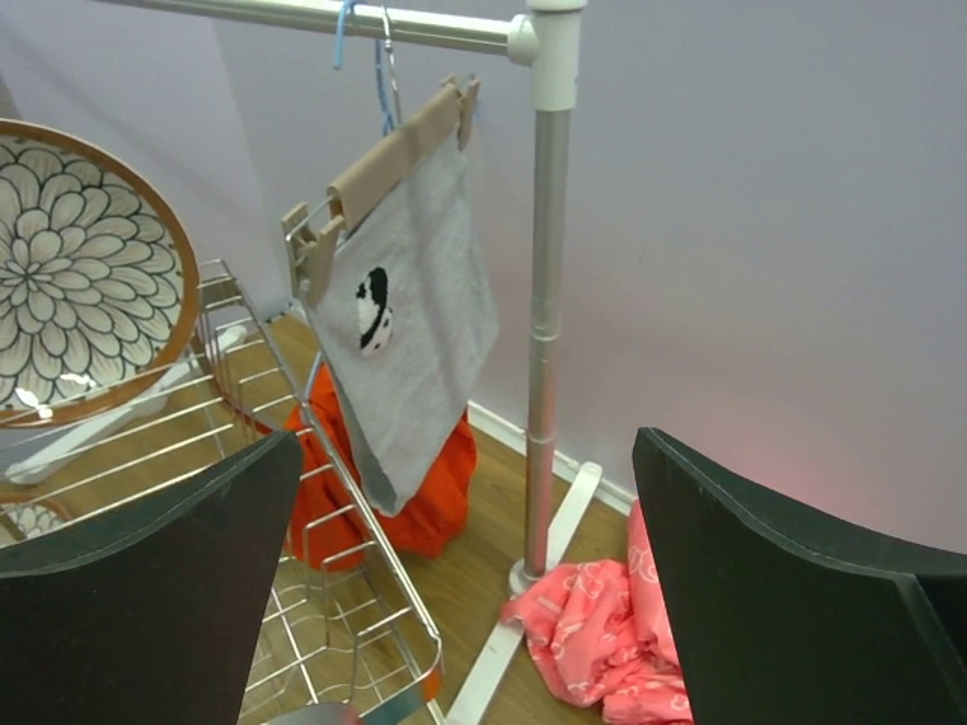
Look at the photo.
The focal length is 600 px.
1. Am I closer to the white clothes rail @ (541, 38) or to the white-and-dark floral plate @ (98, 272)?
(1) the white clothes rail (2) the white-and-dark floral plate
1
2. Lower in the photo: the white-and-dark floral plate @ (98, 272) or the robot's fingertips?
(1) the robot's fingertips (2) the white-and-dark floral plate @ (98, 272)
1
